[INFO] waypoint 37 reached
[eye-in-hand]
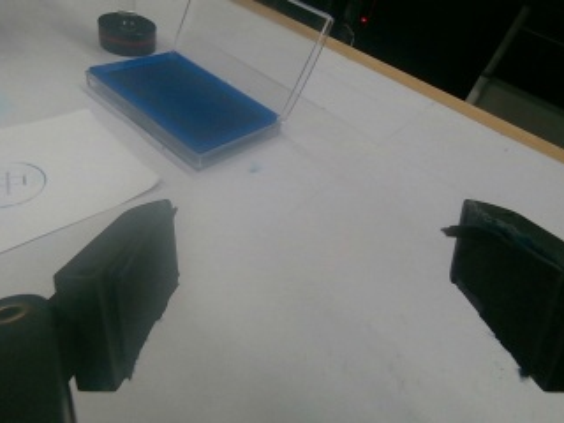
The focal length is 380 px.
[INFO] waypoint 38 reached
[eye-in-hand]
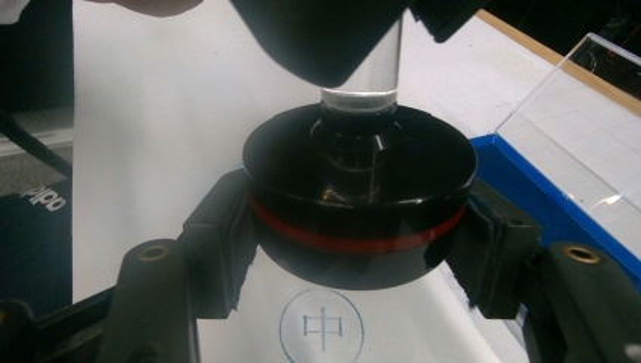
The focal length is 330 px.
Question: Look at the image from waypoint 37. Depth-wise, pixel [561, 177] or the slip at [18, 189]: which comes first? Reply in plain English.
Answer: In the comparison between pixel [561, 177] and the slip at [18, 189], the closer to the camera is the slip at [18, 189].

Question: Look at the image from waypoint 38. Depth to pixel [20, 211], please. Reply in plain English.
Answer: From where the picture was taken, pixel [20, 211] is about 221 millimetres away.

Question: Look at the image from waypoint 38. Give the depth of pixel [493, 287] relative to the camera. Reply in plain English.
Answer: Measured from the camera, pixel [493, 287] is 74 millimetres away.

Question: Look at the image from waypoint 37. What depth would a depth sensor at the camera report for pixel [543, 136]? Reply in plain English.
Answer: Pixel [543, 136] is at a depth of 1484 millimetres.

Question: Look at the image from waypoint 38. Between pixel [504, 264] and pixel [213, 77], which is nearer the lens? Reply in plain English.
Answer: In the comparison between pixel [213, 77] and pixel [504, 264], the closer to the camera is pixel [504, 264].

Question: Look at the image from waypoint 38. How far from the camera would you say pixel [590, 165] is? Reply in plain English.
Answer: The estimated depth of pixel [590, 165] from the camera is 268 millimetres.

